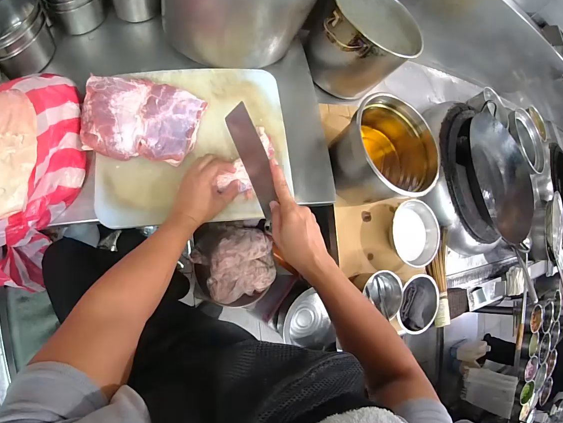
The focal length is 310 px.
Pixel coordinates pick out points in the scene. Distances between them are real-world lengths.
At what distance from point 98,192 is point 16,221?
0.587 ft

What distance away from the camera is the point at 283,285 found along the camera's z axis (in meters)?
1.19

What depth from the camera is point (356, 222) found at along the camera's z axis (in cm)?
78.7

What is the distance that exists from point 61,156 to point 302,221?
0.45 m

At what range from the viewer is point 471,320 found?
1633 mm

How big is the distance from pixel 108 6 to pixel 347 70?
65.4 cm

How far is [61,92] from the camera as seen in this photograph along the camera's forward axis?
18.10 inches

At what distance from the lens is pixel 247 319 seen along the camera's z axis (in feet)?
4.61

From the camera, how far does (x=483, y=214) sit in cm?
86.9

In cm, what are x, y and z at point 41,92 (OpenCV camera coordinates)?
(-41.2, -22.6, 39.8)

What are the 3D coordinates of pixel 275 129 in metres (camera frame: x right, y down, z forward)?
(-0.009, -0.175, 0.649)

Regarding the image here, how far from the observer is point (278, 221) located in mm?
481

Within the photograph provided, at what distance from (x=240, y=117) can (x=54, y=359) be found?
45.3 cm

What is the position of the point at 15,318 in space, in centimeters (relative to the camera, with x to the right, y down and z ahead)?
(-63.5, 25.7, 50.7)

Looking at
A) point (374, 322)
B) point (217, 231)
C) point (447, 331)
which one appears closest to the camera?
point (374, 322)

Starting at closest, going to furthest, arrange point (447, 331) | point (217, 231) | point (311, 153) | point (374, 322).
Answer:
point (374, 322) → point (311, 153) → point (217, 231) → point (447, 331)

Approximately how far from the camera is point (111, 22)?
0.64 m

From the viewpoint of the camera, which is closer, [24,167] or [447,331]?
[24,167]

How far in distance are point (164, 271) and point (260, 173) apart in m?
0.24

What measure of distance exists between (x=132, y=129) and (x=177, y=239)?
238mm

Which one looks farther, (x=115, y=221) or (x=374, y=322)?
(x=115, y=221)

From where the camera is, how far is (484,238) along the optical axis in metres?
0.91
